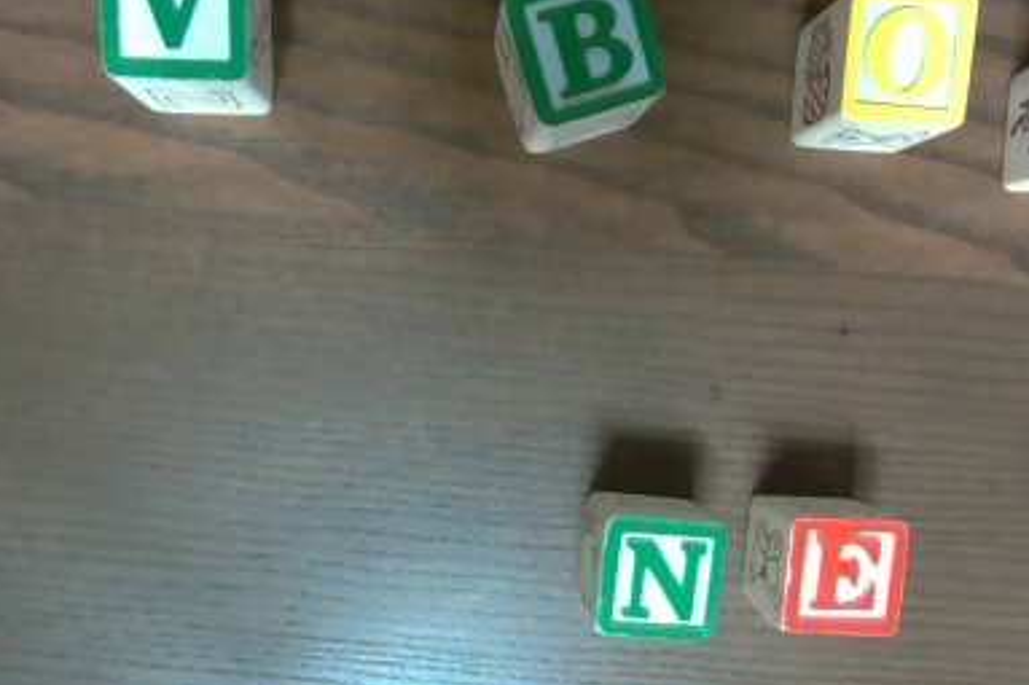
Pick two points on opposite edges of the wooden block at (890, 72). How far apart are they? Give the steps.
Actual size ≈ 3.9 cm
Edges: (796, 72), (968, 72)
Size in pixels = 968 - 796 = 172 px
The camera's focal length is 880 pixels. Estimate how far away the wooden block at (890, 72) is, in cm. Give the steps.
Depth = focal length · actual size / size in pixels = 880 · 3.9 / 172 = 20.0 cm
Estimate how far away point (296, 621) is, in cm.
23.6
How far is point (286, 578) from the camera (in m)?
0.234
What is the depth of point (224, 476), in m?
0.228
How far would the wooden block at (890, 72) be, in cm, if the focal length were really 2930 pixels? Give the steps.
Depth = focal length · actual size / size in pixels = 2930 · 3.9 / 172 = 66.4 cm
